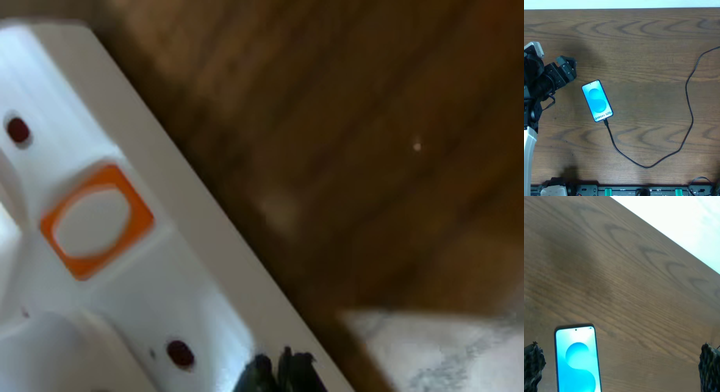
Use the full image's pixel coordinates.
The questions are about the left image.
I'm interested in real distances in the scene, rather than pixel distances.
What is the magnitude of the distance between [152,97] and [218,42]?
2.0 cm

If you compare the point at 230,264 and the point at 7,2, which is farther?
the point at 7,2

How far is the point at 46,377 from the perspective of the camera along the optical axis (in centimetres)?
7.9

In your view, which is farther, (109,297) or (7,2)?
(7,2)

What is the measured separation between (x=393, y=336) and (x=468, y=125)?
45 mm

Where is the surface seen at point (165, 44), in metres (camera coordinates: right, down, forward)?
(-0.020, -0.032, 0.108)

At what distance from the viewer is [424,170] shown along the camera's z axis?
92mm

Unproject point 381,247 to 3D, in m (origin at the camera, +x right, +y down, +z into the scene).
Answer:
(0.023, 0.010, 0.099)

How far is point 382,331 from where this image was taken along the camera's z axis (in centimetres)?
10.4

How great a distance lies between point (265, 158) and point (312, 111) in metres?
0.014

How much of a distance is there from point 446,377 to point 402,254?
0.090 ft

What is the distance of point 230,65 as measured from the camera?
4.06 inches

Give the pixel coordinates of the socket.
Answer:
(0, 130)

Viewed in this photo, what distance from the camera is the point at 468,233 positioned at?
0.300ft

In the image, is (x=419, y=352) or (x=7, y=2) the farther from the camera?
(x=7, y=2)

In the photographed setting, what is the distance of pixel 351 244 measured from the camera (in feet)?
0.334

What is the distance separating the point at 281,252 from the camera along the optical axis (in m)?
0.109

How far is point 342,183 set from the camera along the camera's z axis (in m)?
0.099
